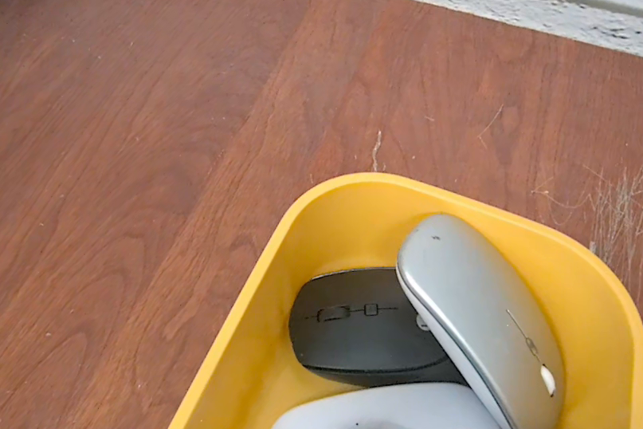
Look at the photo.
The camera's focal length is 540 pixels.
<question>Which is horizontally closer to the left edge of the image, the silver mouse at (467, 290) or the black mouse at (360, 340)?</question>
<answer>the black mouse</answer>
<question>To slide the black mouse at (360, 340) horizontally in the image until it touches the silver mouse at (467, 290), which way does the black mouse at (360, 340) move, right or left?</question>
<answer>right</answer>
